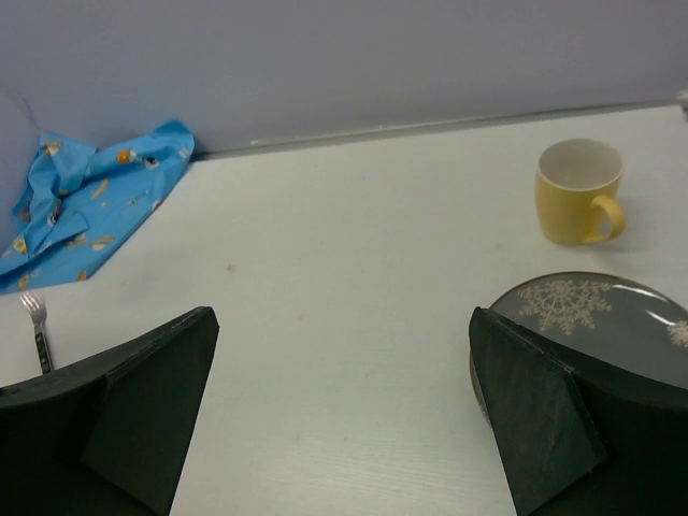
Input: If I'm looking through this camera, how far away is the plate at [602, 323]? Don't use digits.
Output: four hundred sixteen millimetres
Input: Find the distance between the mug at [578, 190] and the camera. Don't use digits.
Output: four hundred seven millimetres
Input: Can you tell how far the spot at pixel [335, 498] is from the camera? Don't use digits.
Output: three hundred ninety-five millimetres
